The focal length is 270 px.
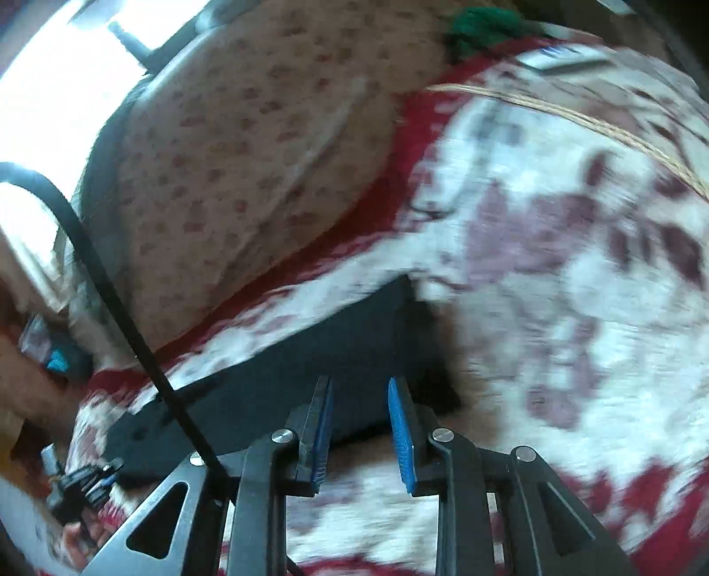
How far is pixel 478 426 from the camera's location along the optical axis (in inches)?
5.72

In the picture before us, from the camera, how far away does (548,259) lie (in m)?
0.12

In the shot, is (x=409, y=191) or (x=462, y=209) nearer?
(x=462, y=209)

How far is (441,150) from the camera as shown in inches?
9.21

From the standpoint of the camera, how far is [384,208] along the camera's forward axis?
350 millimetres

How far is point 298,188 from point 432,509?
1.438 ft

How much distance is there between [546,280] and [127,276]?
0.81 meters

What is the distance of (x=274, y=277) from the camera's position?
430 mm

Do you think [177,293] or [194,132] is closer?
[194,132]

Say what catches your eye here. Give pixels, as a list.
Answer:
- pants (309,372)
- black cable (111,288)

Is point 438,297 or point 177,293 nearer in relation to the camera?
point 438,297

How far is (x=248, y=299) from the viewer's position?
1.414 feet

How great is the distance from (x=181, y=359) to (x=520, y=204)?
578mm

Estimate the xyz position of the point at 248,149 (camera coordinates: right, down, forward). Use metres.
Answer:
(-0.197, -0.301, 0.403)

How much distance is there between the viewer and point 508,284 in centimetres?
16.1

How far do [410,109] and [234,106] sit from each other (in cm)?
32.5

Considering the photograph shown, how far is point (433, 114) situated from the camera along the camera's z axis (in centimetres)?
24.1

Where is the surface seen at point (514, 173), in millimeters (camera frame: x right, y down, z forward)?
(108, -97, 147)
